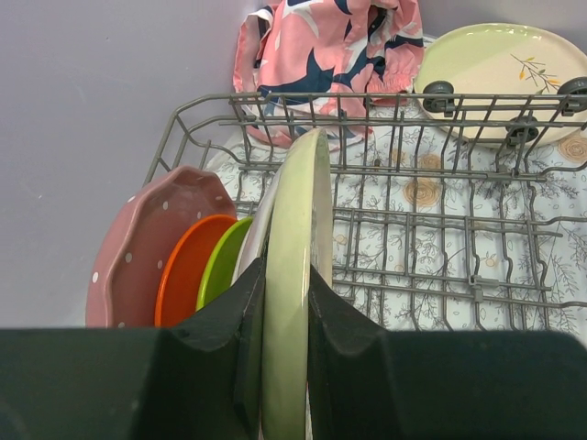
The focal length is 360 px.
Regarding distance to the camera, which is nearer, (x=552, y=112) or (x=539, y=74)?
(x=552, y=112)

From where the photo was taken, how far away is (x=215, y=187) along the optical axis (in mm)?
316

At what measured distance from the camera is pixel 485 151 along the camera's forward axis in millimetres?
413

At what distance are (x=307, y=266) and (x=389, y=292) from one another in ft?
0.888

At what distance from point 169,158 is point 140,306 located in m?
0.224

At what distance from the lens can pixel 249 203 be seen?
1.387 ft

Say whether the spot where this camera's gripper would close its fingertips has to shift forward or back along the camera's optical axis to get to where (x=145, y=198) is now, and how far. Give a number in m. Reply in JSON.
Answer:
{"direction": "forward", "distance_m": 0.071}

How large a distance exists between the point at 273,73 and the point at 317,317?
1.319ft

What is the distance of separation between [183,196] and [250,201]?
148 millimetres

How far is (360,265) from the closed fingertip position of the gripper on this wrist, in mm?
241

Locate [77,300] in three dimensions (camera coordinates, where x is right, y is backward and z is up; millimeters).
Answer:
(-232, -397, -86)

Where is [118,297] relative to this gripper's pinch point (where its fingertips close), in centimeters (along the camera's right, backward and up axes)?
(-9.7, -6.0, -2.5)

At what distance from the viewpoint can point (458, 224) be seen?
38.1 cm

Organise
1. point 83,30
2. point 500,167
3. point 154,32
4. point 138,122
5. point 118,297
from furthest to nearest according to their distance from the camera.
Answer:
point 500,167 > point 138,122 > point 154,32 > point 83,30 > point 118,297

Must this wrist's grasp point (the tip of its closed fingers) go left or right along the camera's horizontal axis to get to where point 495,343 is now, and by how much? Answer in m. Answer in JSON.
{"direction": "right", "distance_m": 0.021}

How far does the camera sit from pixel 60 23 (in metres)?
0.268

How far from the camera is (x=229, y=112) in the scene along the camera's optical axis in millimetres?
443

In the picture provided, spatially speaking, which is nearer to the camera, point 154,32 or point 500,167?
point 154,32

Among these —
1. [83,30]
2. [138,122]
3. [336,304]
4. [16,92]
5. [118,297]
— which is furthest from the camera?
[138,122]

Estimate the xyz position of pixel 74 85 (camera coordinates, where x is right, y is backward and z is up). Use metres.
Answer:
(-0.178, -0.299, 0.116)

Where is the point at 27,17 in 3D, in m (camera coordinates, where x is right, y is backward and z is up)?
(-0.182, -0.250, 0.144)

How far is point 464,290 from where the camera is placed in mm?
349

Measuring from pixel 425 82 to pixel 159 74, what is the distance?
1.069ft

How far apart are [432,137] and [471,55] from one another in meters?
0.146

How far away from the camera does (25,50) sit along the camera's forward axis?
0.258m

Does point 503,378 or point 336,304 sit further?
point 336,304

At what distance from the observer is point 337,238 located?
392 mm
